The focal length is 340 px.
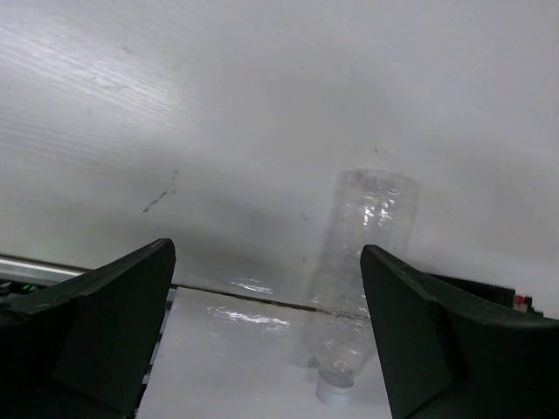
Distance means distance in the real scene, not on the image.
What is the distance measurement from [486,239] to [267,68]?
0.314m

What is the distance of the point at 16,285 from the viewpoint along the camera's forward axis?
235 mm

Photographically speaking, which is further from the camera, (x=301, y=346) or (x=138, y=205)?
(x=301, y=346)

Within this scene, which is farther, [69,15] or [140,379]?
[69,15]

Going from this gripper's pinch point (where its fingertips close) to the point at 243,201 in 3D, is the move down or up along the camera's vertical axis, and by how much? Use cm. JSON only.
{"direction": "up", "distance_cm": 2.6}

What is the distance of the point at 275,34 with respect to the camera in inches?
10.50

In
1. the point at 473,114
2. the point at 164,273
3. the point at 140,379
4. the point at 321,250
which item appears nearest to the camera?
the point at 140,379

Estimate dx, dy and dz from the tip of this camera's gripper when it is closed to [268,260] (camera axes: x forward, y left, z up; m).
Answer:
(0.155, 0.004, -0.026)

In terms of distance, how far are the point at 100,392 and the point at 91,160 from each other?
0.629 ft

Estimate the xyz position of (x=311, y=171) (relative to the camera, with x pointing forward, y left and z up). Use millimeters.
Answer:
(301, -28, 36)

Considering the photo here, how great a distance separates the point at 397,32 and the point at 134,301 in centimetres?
31.0

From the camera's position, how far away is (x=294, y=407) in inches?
13.62

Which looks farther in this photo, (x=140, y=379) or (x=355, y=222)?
(x=355, y=222)

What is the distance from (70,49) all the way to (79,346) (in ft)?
0.717

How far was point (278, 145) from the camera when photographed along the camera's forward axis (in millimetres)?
286

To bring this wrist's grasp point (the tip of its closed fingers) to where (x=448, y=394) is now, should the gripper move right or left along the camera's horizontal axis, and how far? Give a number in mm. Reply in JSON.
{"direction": "right", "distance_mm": 42}

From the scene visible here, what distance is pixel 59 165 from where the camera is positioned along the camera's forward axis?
23.5 cm

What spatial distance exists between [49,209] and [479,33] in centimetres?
41.0

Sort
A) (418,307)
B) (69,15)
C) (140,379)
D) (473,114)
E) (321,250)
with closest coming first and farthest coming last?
(418,307) < (140,379) < (69,15) < (321,250) < (473,114)

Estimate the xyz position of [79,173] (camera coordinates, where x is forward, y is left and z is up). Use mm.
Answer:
(240, 141, 28)

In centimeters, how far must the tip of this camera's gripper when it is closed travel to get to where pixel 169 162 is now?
14.5

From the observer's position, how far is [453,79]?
0.334 m

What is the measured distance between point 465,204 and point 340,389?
24.1 cm

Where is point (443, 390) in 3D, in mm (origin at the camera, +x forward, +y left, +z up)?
(75, -36, -39)

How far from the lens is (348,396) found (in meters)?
0.369

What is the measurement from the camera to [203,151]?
0.873 ft

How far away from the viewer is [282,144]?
28.7cm
